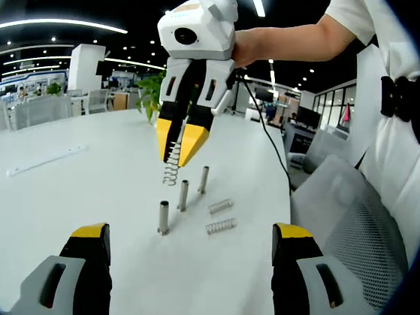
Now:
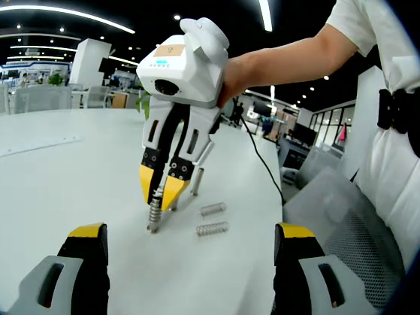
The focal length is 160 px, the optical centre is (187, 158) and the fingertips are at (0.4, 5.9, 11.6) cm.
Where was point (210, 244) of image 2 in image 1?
[219, 242]
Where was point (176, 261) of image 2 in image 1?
[186, 262]
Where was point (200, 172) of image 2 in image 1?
[205, 171]
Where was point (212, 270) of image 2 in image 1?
[222, 267]
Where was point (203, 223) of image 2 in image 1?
[212, 221]
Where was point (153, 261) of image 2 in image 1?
[165, 262]
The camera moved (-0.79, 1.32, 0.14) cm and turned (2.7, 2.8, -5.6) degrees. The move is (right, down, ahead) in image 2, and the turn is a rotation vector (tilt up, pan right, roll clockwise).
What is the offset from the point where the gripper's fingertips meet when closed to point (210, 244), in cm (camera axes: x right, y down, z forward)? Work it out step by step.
Match in image 1: (219, 242)
Lens distortion: large, but it mostly cancels out here
Without the rotation = (219, 242) rotated by (-2.7, -2.8, 5.6) degrees = (203, 254)
Disparity in y = 254 - 244 = 10 px
Pixels from centre = 254 - 158 = 96 px
Depth = (focal length · move down - pixels from centre · move ahead) / disparity = (160 · 1.32 - 96 · 0.14) / 10 = (211.2 - 13.44) / 10 = 197.76 / 10 = 19.8 cm
Right of the camera ≈ 3.3 cm
Down from the camera ≈ 12.0 cm
Offset = (right, down, depth) - fingertips = (3.3, 12.0, 19.8) - (0.4, 5.9, 11.6) = (2.9, 6.1, 8.2) cm
Between the fingers? no
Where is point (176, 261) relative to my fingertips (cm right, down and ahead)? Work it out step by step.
Match in image 1: (186, 262)
Lens distortion: too large to triangulate
Depth by eye ≈ 16.7 cm
Right of the camera ≈ -1.3 cm
Down from the camera ≈ 12.7 cm
Offset = (right, down, depth) - fingertips = (-1.3, 12.7, 16.7) - (0.4, 5.9, 11.6) = (-1.7, 6.8, 5.1) cm
Between the fingers? no
